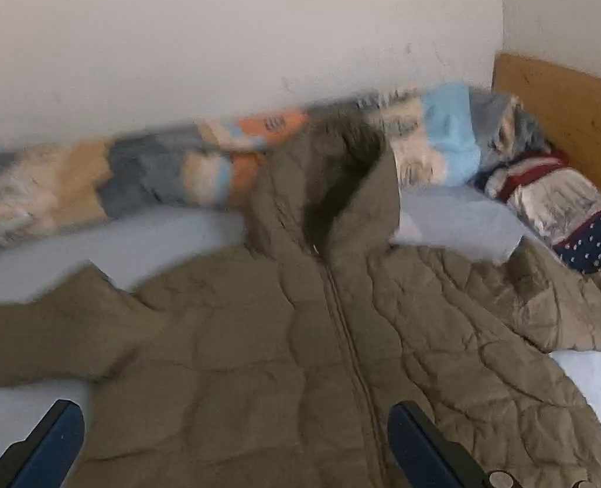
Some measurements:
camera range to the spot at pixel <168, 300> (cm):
43
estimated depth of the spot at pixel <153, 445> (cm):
24
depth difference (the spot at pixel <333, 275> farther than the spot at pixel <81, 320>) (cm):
15
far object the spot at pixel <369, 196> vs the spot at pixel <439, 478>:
spot at pixel <369, 196>
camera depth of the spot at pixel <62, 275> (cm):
55
